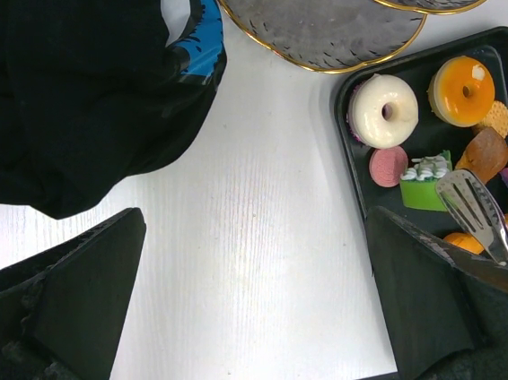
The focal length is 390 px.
Q1. Across the image, toward the orange donut at pixel x=463, y=90, which way does the white donut at pixel x=383, y=116 need to go? Left or right?
A1. Right.

Q2. Across the image, toward the black cloth at pixel x=32, y=108, which way does the orange donut at pixel x=463, y=90 need to go? Left or right?
A2. Left.

Q3. Based on the image, is the white donut at pixel x=383, y=116 more than 50 millimeters across? Yes or no?
A3. Yes.

Q4. If the orange donut at pixel x=463, y=90 were pushed to the black cloth at pixel x=32, y=108, would it move closer to the viewer or farther from the viewer?
A4. Closer.

Q5. Is the white donut at pixel x=383, y=116 farther from the camera or closer to it than the black cloth at pixel x=32, y=108?
A5. Farther.

